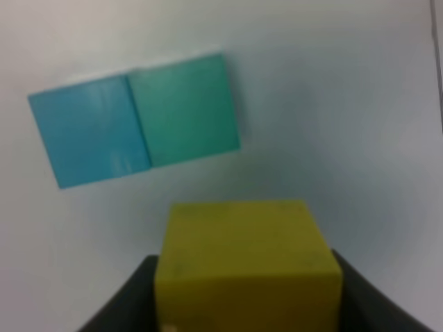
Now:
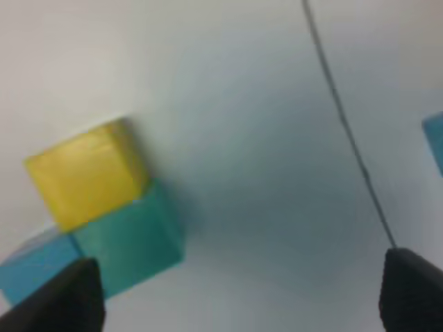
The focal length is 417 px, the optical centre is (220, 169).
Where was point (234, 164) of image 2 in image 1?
[296, 49]
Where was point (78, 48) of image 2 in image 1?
out of view
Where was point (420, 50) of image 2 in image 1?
out of view
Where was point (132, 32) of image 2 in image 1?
out of view
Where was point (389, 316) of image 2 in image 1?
on the gripper
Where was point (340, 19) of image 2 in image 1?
out of view
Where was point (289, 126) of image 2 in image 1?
[364, 17]
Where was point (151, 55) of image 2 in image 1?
out of view
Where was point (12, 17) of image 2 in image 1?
out of view
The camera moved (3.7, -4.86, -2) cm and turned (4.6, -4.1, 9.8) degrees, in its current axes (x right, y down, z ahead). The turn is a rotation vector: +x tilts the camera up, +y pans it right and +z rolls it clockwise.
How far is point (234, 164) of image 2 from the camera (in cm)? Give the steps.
Match in image 1: (296, 49)
Lens distortion: small
With the camera's turn undone = (296, 49) rotated by (-4.6, 4.1, -9.8) degrees = (307, 69)
Parallax in y = 69 − 164 = -95 px
Pixels from centre = 69 − 169 = -100 px
Depth = (focal length × move down − pixels from centre × move ahead) / parallax = (417 × (-4.86) − (-100) × (-2)) / (-95) = (-2026.62 − 200) / (-95) = -2226.62 / (-95) = 23.4 cm
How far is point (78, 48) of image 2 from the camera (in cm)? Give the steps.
Match in image 1: out of view, so can't triangulate
Depth ≈ 22.0 cm
